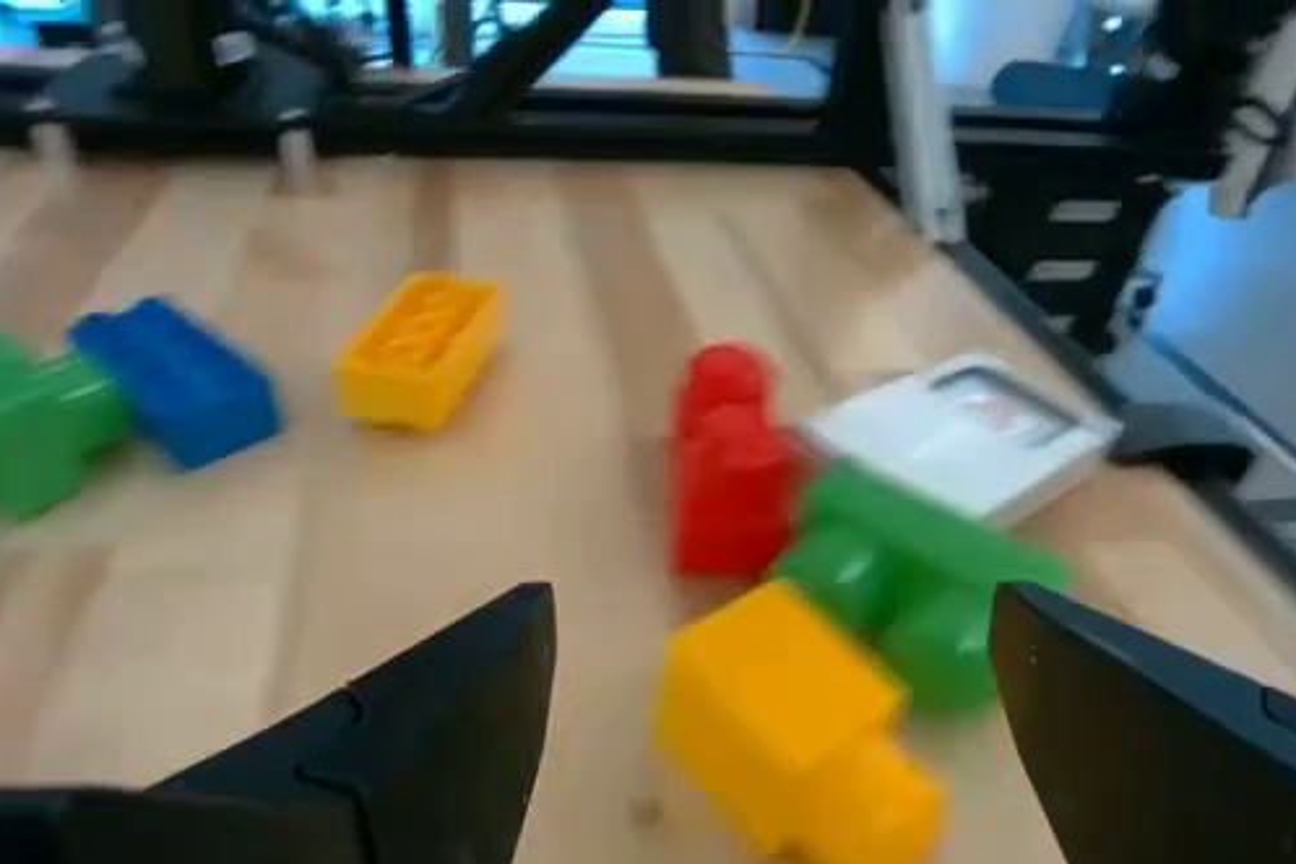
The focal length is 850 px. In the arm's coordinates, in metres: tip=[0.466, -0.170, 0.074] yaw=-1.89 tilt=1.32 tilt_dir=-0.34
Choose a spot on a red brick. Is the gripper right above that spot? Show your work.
Red brick: at (729, 464)
Where the gripper would land: below the picture
Error right in the picture ≈ -0.002 m
Error up in the picture ≈ 0.095 m
Picture right, in the arm's axes = (cos(yaw), sin(yaw)) = (cos(-1.89), sin(-1.89)) = (-0.314, -0.949)
Picture up, in the arm's axes = (-sin(yaw), cos(yaw)) = (0.949, -0.314)
Move = error right * picture right + error up * picture up = -0.002 * (-0.314, -0.949) + 0.095 * (0.949, -0.314) = (0.091, -0.028) m
Target = tip + move = (0.466, -0.170) + (0.091, -0.028) = (0.557, -0.198) m
Length of the move = sqrt(0.091^2 + (-0.028)^2) = 0.095 m
Lined up (within 0.02 m)? 0.095 >= 0.02, so no
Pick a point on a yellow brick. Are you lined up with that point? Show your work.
Yellow brick: at (797, 742)
Where the gripper would land: below the picture
Error right in the picture ≈ 0.010 m
Error up in the picture ≈ 0.019 m
Picture right, in the arm's axes = (cos(yaw), sin(yaw)) = (cos(-1.89), sin(-1.89)) = (-0.314, -0.949)
Picture up, in the arm's axes = (-sin(yaw), cos(yaw)) = (0.949, -0.314)
Move = error right * picture right + error up * picture up = 0.010 * (-0.314, -0.949) + 0.019 * (0.949, -0.314) = (0.015, -0.015) m
Target = tip + move = (0.466, -0.170) + (0.015, -0.015) = (0.481, -0.185) m
Length of the move = sqrt(0.015^2 + (-0.015)^2) = 0.021 m
Lined up (within 0.02 m)? 0.021 >= 0.02, so no
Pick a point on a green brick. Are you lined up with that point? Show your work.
Green brick: at (914, 586)
Where the gripper would land: below the picture
Error right in the picture ≈ 0.043 m
Error up in the picture ≈ 0.070 m
Picture right, in the arm's axes = (cos(yaw), sin(yaw)) = (cos(-1.89), sin(-1.89)) = (-0.314, -0.949)
Picture up, in the arm's axes = (-sin(yaw), cos(yaw)) = (0.949, -0.314)
Move = error right * picture right + error up * picture up = 0.043 * (-0.314, -0.949) + 0.070 * (0.949, -0.314) = (0.053, -0.063) m
Target = tip + move = (0.466, -0.170) + (0.053, -0.063) = (0.519, -0.233) m
Length of the move = sqrt(0.053^2 + (-0.063)^2) = 0.082 m
Lined up (within 0.02 m)? 0.082 >= 0.02, so no
